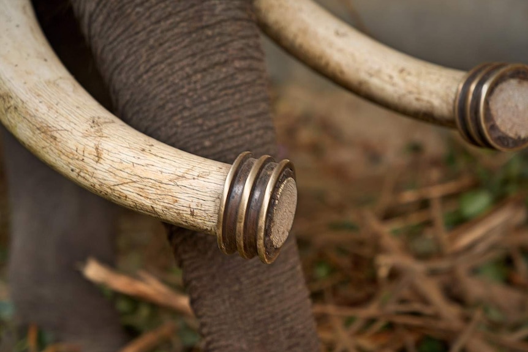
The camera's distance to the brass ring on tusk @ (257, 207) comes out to 35.5 in.
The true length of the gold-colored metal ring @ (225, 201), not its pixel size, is 3.8 in.
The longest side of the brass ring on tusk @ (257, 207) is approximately 4.1 in.
